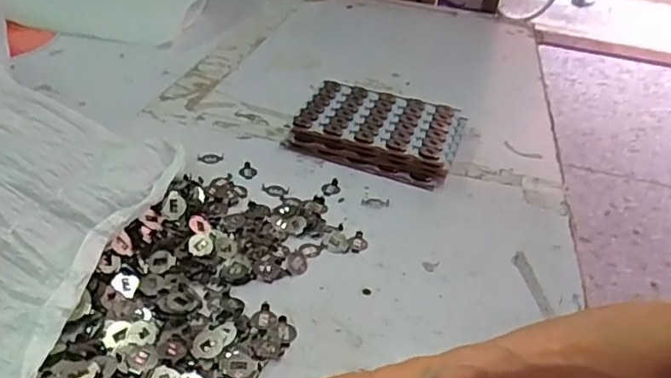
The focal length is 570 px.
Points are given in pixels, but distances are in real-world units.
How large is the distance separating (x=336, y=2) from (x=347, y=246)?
64.1cm

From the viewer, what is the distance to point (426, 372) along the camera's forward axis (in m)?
0.231

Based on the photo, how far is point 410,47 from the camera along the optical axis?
1.023m

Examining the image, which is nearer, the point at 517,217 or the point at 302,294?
the point at 302,294

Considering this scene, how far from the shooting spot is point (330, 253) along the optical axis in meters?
0.418

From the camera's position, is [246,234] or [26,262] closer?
[26,262]

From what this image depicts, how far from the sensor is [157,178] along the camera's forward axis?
1.331ft

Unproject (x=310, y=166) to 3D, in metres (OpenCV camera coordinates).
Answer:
(-0.023, -0.021, 0.521)

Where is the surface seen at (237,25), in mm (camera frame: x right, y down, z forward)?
(-140, -232, 812)

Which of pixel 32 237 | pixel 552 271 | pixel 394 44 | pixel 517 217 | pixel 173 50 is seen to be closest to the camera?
pixel 32 237

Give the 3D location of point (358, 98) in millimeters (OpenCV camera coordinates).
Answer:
(23, -92, 585)

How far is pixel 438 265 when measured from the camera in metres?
0.420

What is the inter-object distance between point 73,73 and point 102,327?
1.378 ft

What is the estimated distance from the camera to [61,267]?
0.325 meters

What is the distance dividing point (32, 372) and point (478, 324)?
0.260 m

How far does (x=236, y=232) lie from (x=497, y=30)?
2.184 feet

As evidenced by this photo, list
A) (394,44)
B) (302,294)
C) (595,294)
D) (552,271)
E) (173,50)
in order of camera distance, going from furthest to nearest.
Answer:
(595,294) > (394,44) > (173,50) > (552,271) > (302,294)

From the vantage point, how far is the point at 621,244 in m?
1.872

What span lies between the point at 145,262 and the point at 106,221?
0.042 m

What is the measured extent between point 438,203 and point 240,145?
0.624ft

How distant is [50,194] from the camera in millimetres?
346

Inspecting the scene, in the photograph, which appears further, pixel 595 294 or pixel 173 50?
pixel 595 294

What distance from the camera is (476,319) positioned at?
14.94 inches
